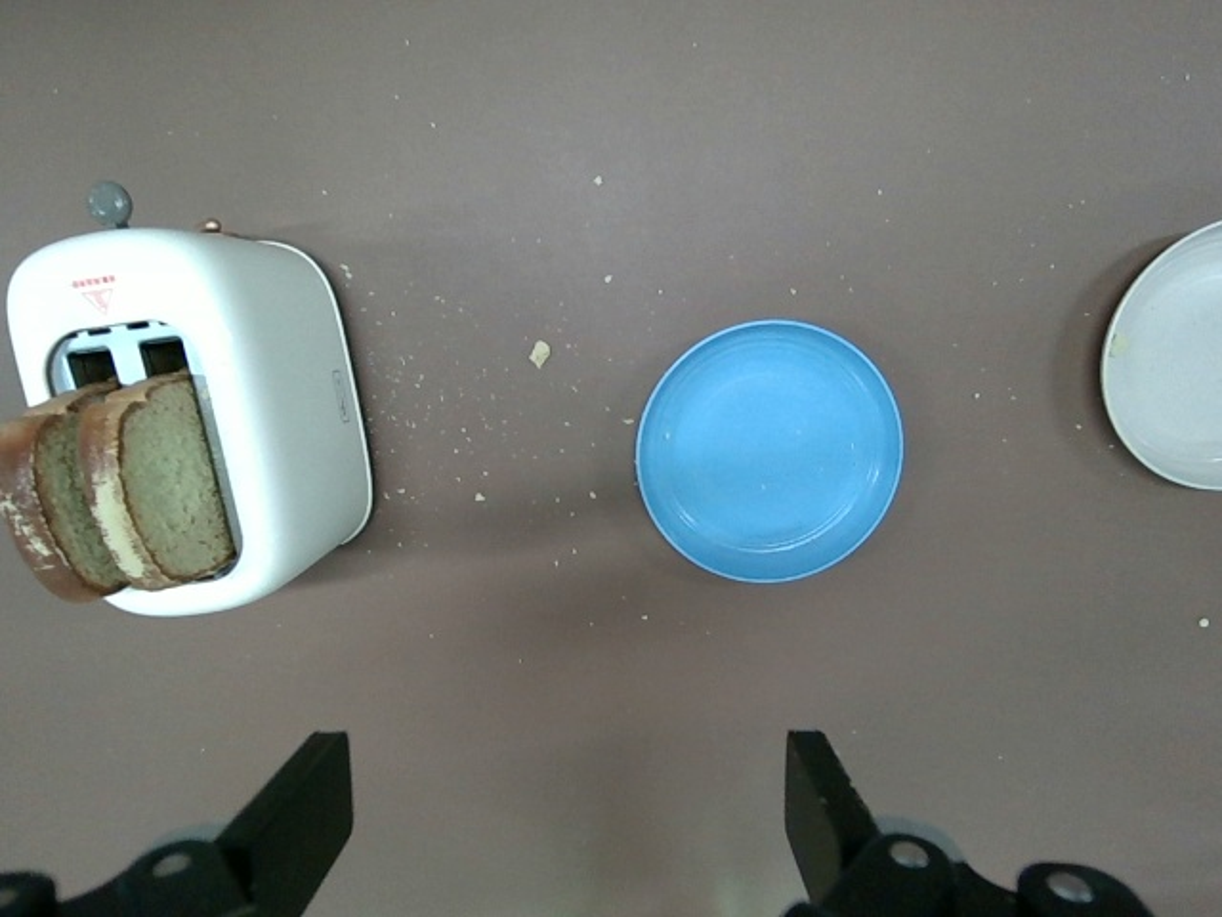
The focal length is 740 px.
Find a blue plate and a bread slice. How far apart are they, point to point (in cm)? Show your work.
Blue plate: pixel (770, 440), depth ≈ 56.6 cm
Bread slice: pixel (146, 459), depth ≈ 36.9 cm
Offset in the image plane ≈ 35.4 cm
Depth offset = 56.6 − 36.9 = 19.7 cm
Straight-line distance = √(offset in the image plane² + depth offset²) = √(35.4² + 19.7²) = 40.5 cm
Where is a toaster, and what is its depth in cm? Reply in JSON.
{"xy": [121, 304], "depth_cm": 39.8}
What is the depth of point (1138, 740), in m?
0.616
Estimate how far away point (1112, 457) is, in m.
0.568
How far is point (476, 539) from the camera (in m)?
0.589
